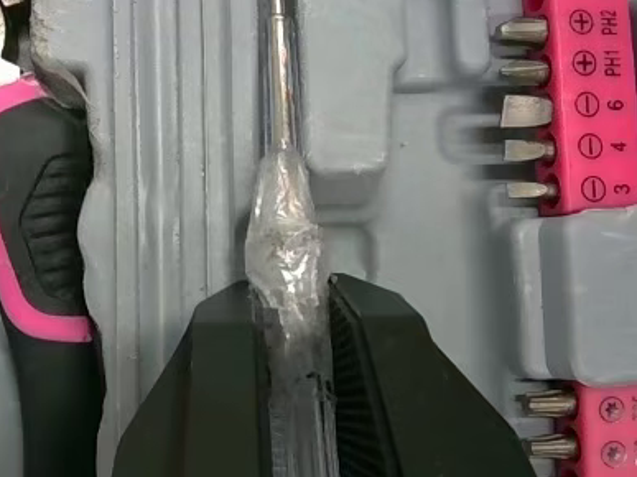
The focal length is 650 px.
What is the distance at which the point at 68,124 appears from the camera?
0.105 m

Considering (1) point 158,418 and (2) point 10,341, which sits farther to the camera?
(2) point 10,341

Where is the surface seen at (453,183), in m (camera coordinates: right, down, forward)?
(0.025, -0.010, 0.126)

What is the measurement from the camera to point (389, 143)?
11.5 centimetres

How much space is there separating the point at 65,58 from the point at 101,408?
0.060 meters

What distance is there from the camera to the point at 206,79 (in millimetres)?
112

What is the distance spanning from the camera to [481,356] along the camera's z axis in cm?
12.4

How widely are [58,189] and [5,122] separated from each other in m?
0.014

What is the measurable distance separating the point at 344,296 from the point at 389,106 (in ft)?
0.130

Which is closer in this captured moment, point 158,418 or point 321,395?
point 158,418

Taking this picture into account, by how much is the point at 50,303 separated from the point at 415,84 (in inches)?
3.04

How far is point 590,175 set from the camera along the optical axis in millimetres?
121

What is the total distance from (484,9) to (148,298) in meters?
0.084

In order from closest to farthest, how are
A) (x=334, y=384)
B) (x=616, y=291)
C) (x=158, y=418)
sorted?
1. (x=158, y=418)
2. (x=334, y=384)
3. (x=616, y=291)

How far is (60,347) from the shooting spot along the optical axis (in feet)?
0.332

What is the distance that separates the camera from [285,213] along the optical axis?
0.333ft

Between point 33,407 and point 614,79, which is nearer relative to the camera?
point 33,407

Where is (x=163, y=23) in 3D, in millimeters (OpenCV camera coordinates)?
(-27, -38, 111)

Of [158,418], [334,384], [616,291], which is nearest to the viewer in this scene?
[158,418]

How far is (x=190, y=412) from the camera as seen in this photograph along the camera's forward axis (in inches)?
2.64

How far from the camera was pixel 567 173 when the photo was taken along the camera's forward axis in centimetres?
12.1

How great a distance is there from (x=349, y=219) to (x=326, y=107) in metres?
0.021

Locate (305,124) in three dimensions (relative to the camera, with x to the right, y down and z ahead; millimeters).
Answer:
(-2, -20, 113)
